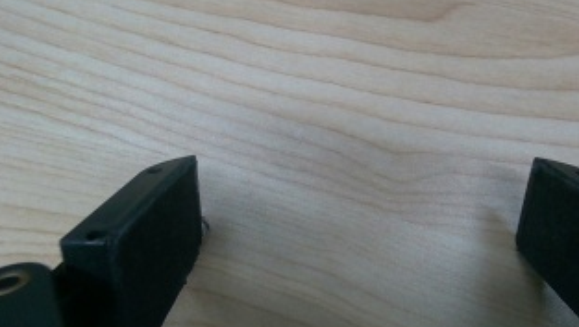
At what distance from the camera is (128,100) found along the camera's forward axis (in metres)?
0.127

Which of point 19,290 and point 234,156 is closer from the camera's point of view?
point 19,290

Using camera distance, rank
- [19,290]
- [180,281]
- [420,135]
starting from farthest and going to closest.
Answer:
[420,135] → [180,281] → [19,290]

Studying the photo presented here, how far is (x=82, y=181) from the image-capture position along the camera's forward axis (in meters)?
0.115

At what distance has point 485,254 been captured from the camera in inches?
3.83

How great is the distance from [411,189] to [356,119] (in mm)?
27

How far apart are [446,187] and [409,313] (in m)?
0.035

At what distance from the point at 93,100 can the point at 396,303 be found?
0.350 feet

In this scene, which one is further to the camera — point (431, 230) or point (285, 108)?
point (285, 108)

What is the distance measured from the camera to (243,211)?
10.8 cm

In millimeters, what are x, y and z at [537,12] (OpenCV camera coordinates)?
(86, -53, 133)

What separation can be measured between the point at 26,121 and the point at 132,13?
5.0cm

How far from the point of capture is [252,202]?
0.109m

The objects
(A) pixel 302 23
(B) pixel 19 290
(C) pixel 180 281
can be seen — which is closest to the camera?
(B) pixel 19 290

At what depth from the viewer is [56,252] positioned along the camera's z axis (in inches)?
4.19

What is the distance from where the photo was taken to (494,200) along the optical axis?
0.103 m

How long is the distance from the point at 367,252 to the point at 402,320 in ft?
0.059

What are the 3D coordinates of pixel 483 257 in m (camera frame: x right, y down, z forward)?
(0.049, 0.024, 0.097)

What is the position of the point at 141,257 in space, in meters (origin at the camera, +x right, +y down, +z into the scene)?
(-0.025, 0.016, 0.071)

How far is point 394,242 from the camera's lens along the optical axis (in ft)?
0.330

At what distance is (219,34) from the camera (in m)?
0.138
